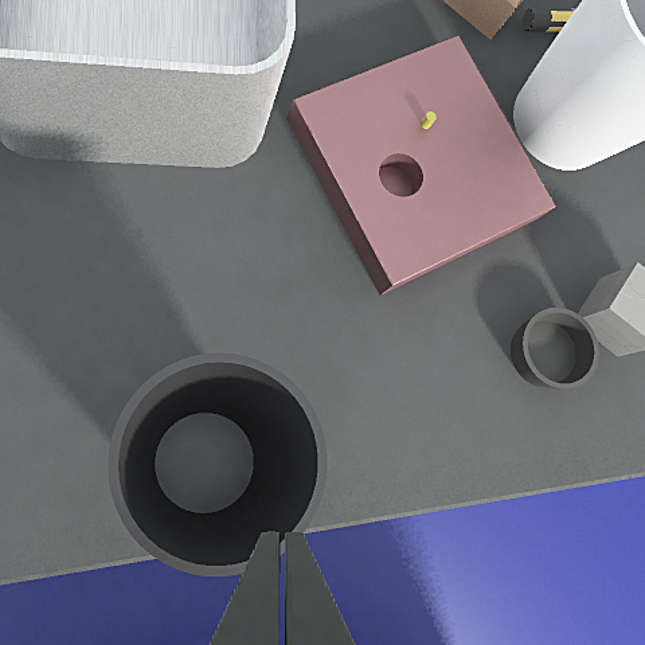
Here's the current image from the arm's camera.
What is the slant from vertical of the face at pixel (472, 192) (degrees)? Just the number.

90

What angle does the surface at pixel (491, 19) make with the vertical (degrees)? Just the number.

0

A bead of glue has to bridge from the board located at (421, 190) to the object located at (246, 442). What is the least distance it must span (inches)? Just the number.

3.2

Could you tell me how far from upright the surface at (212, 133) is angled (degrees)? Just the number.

0

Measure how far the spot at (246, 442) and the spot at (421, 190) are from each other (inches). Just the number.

5.2

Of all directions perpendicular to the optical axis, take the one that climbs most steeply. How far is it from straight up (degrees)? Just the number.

72

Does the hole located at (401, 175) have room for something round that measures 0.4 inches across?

yes

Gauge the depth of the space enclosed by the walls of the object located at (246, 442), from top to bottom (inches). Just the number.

2.8

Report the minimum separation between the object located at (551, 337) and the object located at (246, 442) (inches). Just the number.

4.6

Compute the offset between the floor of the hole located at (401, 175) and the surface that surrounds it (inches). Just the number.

0.5

